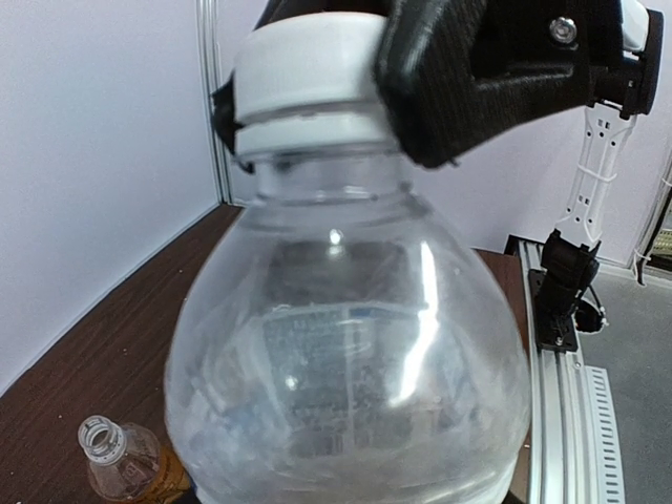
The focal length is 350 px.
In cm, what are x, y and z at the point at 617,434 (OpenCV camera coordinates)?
(34.9, 21.9, 32.1)

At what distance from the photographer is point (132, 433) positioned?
0.20m

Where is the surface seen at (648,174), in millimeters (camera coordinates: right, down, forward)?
(600, -173, 504)

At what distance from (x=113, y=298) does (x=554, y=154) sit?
0.87 meters

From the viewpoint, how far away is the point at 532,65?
62 millimetres

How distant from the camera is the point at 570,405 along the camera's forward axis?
368mm

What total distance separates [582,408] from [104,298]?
2.546ft

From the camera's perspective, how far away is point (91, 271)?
0.53 meters

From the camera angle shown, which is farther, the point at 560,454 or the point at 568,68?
the point at 560,454

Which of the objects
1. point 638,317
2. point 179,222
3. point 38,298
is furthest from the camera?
point 179,222

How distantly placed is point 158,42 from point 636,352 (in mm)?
1040

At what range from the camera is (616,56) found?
7.1 cm

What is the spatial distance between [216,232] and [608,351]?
774 mm

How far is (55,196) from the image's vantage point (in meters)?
0.43

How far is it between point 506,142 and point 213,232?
63.0 cm

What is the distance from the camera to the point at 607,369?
0.41 m

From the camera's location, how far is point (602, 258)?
2.077 ft

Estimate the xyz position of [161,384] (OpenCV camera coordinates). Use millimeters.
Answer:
(-241, 161, 403)

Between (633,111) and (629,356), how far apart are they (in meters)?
0.37

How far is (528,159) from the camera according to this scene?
2.000 ft

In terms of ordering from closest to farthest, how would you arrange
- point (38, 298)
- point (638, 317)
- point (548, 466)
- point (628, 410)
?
point (548, 466), point (628, 410), point (38, 298), point (638, 317)

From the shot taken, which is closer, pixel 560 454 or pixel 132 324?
pixel 560 454
